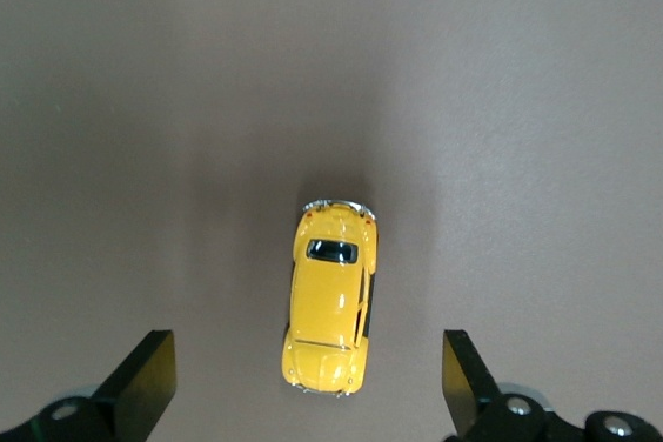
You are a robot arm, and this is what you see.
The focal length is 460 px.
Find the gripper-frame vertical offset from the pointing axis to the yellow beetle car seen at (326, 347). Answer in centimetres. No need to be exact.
4 centimetres down

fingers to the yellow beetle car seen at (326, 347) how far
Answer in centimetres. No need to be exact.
8 centimetres

